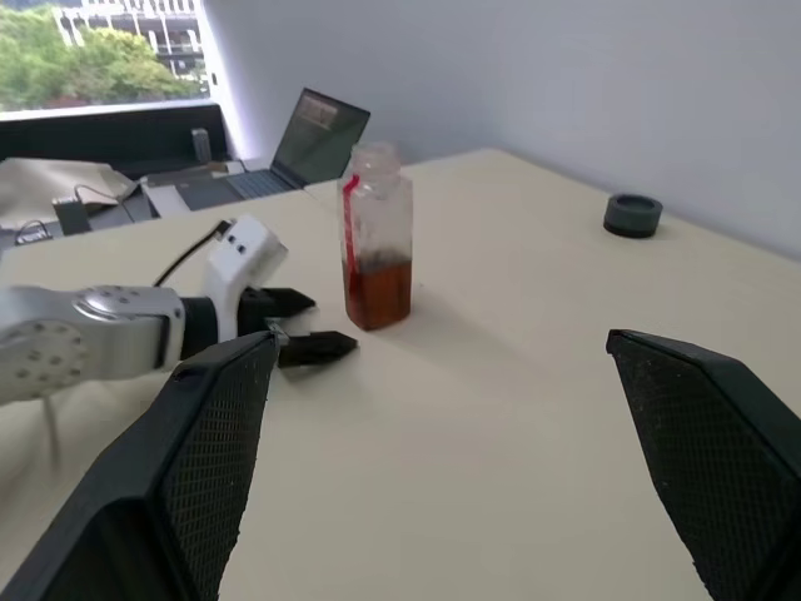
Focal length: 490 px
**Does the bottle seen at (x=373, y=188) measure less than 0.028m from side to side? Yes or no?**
no

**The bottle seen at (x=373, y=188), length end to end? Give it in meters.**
0.156m

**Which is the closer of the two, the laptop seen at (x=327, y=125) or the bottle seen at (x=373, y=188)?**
the bottle

